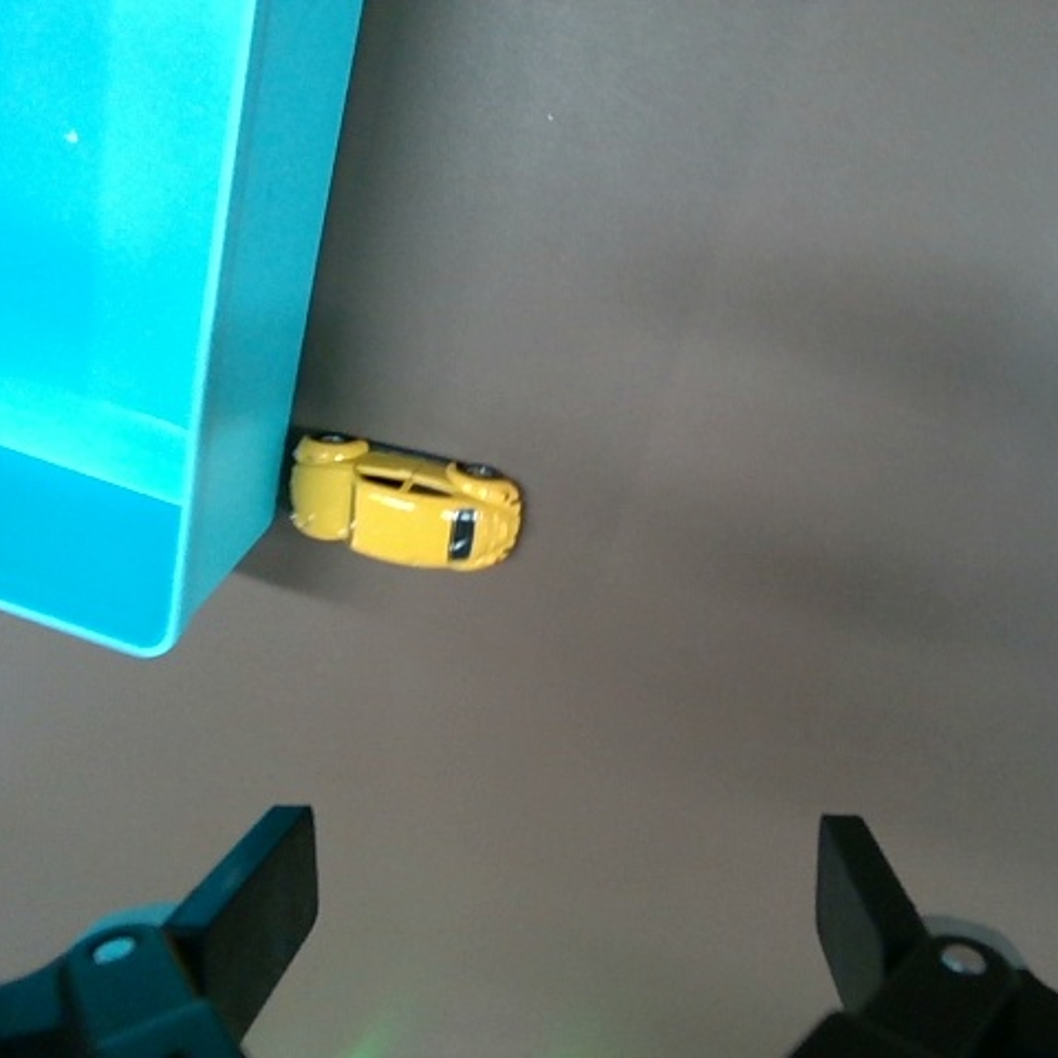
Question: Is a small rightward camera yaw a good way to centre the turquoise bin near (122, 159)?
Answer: no

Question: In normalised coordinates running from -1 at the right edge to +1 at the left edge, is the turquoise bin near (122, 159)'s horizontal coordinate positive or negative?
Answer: positive

